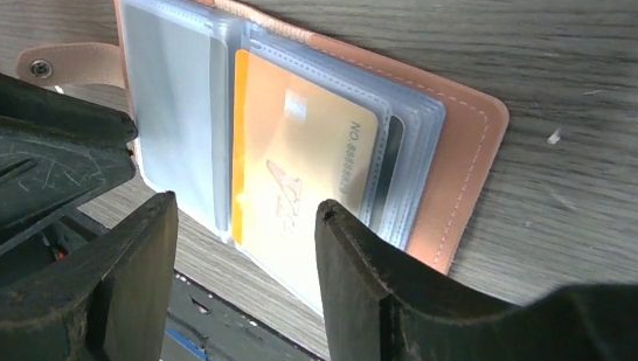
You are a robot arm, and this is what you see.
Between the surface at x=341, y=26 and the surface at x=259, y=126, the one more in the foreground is the surface at x=341, y=26.
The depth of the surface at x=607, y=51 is 10.8cm.
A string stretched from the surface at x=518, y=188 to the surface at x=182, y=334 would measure 25.5cm.
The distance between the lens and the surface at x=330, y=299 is 12.3cm.
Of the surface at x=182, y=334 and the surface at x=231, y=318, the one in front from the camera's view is the surface at x=231, y=318.
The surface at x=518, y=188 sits 13.5cm from the camera.
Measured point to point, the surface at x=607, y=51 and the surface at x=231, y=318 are 21.8cm apart.
